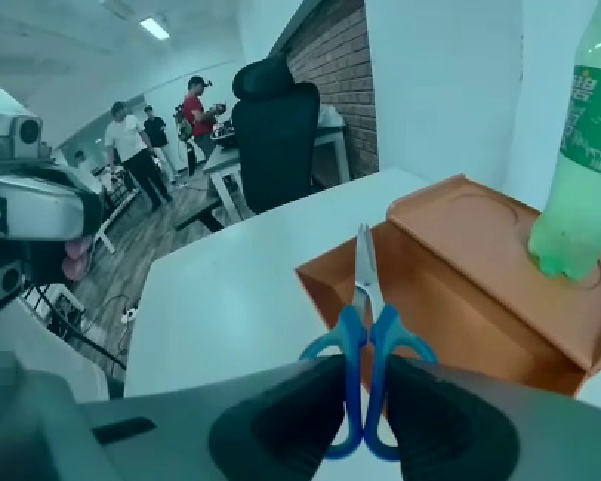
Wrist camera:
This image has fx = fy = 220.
Operator: distance camera the spot at pixel (x=348, y=298)
Options: 47.8 centimetres | 12.4 centimetres | 94.2 centimetres | 24.3 centimetres
Robot: 24.3 centimetres
Operator: Compute the depth of the spot at pixel (x=438, y=113) in camera coordinates.
Options: 31.8 centimetres | 234.9 centimetres | 62.0 centimetres | 120.7 centimetres
Robot: 31.8 centimetres
Operator: What's farther from the viewpoint: the spot at pixel (x=178, y=191) or the box seen at (x=486, y=307)?
Options: the spot at pixel (x=178, y=191) | the box seen at (x=486, y=307)
Robot: the spot at pixel (x=178, y=191)
Operator: For this image, determine the depth of the spot at pixel (x=179, y=150).
Options: 146.1 centimetres | 437.2 centimetres | 252.7 centimetres
Robot: 437.2 centimetres
Operator: What's the distance from my viewpoint to the spot at pixel (x=518, y=295)?
Options: 26.2 centimetres | 17.0 centimetres | 11.1 centimetres | 7.2 centimetres
Robot: 11.1 centimetres
Operator: How far would I have to move to get from the spot at pixel (x=178, y=191) to the box seen at (x=486, y=307) in a straight line?
Options: 93.6 centimetres | 445.7 centimetres | 204.3 centimetres | 42.9 centimetres
Robot: 445.7 centimetres
